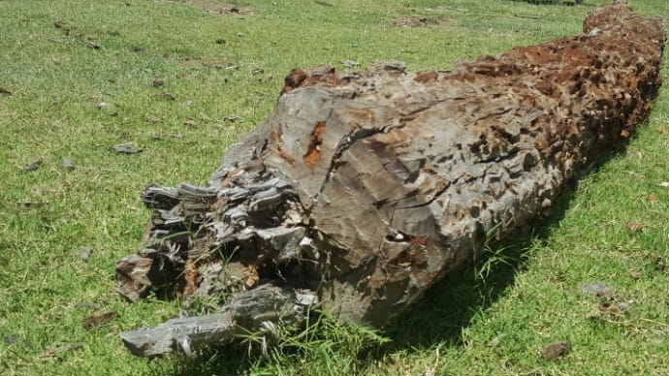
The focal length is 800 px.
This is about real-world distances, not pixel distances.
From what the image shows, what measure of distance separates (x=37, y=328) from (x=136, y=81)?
18.7 ft

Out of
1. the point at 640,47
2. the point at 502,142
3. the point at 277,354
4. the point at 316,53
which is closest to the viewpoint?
the point at 277,354

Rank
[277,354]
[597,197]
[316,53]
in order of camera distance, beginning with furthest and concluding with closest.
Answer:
[316,53] > [597,197] > [277,354]

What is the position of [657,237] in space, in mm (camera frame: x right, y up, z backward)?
(2335, -358, -5717)

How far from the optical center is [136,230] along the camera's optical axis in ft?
18.3

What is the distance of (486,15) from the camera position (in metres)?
16.9

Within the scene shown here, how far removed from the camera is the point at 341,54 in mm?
11789

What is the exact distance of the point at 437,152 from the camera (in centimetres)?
438

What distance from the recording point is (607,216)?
6.14 meters

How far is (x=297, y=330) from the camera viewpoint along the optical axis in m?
4.06

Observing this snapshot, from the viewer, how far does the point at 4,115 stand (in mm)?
7928

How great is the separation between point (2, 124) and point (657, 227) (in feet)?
19.4

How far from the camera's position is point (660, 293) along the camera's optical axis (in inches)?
194

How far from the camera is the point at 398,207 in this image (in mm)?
4064

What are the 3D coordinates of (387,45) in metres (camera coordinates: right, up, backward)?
(0.86, 2.33, -12.79)

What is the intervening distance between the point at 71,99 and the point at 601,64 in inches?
219

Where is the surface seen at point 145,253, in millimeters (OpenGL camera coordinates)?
(-1051, -361, -4513)

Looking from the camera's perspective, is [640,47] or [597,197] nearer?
[597,197]

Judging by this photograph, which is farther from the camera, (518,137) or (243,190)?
(518,137)

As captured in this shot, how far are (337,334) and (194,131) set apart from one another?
4223 millimetres

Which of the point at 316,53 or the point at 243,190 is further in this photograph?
the point at 316,53

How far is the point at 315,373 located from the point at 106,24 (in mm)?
10064

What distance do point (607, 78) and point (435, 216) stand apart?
4017mm
